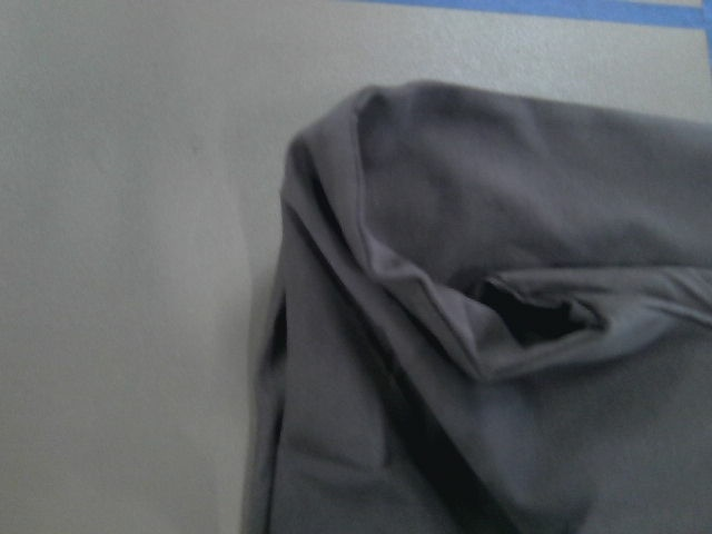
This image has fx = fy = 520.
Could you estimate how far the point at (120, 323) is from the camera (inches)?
6.5 in
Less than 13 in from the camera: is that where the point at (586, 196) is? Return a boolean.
true
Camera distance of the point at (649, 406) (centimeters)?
16.6 cm
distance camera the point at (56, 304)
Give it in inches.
6.5 in
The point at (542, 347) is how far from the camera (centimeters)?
16.3 cm
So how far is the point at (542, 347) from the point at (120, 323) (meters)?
0.134 m
